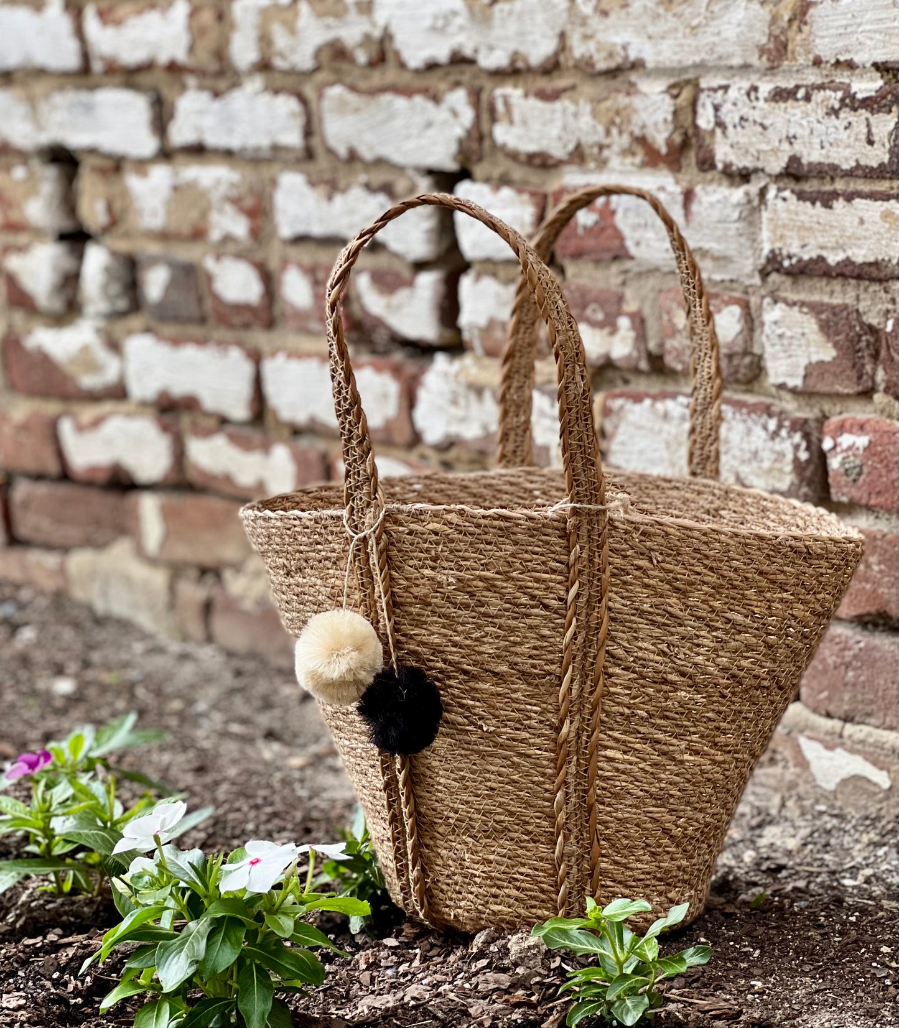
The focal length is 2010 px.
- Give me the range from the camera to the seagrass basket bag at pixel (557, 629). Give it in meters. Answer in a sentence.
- The depth of the seagrass basket bag at pixel (557, 629) is 1.52 m.
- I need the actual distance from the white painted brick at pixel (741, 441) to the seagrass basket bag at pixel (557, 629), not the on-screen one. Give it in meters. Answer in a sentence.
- The distance separating the white painted brick at pixel (741, 441) and the seagrass basket bag at pixel (557, 629) is roughly 0.47 m.
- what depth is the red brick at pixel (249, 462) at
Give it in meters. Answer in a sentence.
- The distance from the camera to the red brick at pixel (249, 462) is 2.39 m.
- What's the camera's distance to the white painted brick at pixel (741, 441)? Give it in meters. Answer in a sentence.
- The z-distance from the camera to the white painted brick at pixel (741, 441) is 1.92 m.
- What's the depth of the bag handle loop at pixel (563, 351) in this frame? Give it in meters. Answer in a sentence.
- The z-distance from the camera to the bag handle loop at pixel (563, 351) is 1.50 m.
